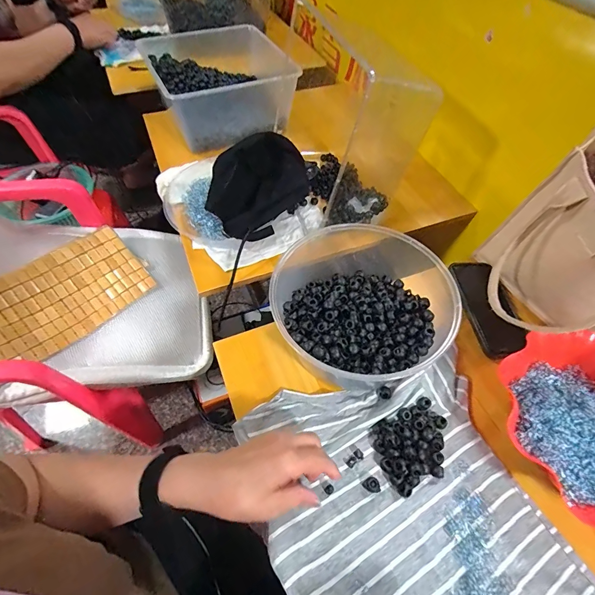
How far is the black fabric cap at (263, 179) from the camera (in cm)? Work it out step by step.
Endpoints: (209, 212), (294, 145)
Actual size ≈ 18.5 cm
Apparent size = √((294 − 209)² + (212 − 145)²) = 108 px
Focal length ≈ 340 px
Distance from the camera = focal length × actual size / apparent size = 340 × 18.5 / 108 = 58.2 cm
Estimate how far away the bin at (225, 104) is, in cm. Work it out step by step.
Endpoints: (147, 68), (301, 68)
Actual size ≈ 37.3 cm
Apparent size = 301 − 147 = 154 px
Distance from the camera = focal length × actual size / apparent size = 340 × 37.3 / 154 = 82.4 cm
